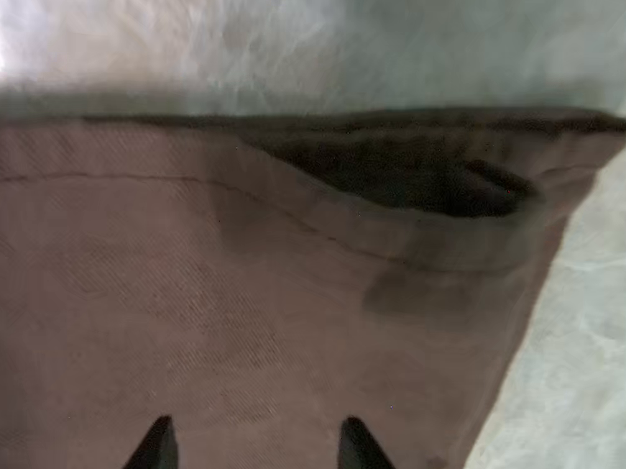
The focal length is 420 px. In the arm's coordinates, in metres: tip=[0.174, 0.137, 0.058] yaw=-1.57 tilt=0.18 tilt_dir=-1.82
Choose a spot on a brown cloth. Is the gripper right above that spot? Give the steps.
Brown cloth: pixel (255, 277)
Going straight down, the gripper lands at: (228, 292)
Gap right in the image: about 0.009 m
Gap up in the image: about 0.005 m
Image right, in the arm's axes = (cos(yaw), sin(yaw)) = (cos(-1.57), sin(-1.57)) = (0.001, -1.000)
Image up, in the arm's axes = (-sin(yaw), cos(yaw)) = (1.000, 0.001)
Move = gap right * image right + gap up * image up = 0.009 * (0.001, -1.000) + 0.005 * (1.000, 0.001) = (0.005, -0.009) m
New position = tip + move = (0.174, 0.137) + (0.005, -0.009) = (0.179, 0.128) m
Length of the move = sqrt(0.005^2 + (-0.009)^2) = 0.010 m
Lined up (within 0.02 m)? 0.010 < 0.02, so yes
